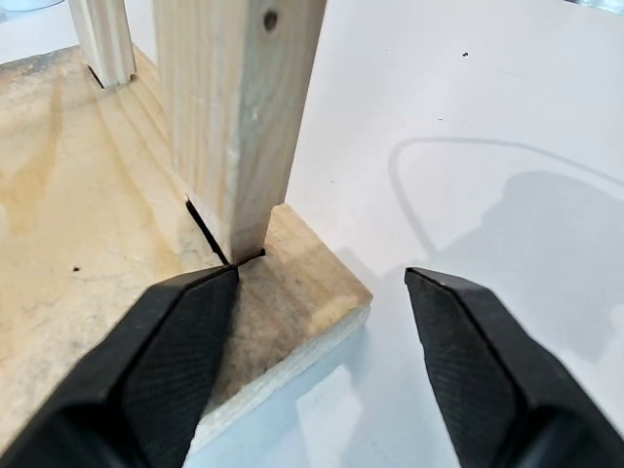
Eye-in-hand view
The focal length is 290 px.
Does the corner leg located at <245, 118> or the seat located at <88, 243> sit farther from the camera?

seat

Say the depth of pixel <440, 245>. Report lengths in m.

0.155

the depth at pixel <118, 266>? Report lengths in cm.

10.3

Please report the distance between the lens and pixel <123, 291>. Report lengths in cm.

9.7

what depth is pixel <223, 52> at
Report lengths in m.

0.066

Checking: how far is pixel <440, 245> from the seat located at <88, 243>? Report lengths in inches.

6.2

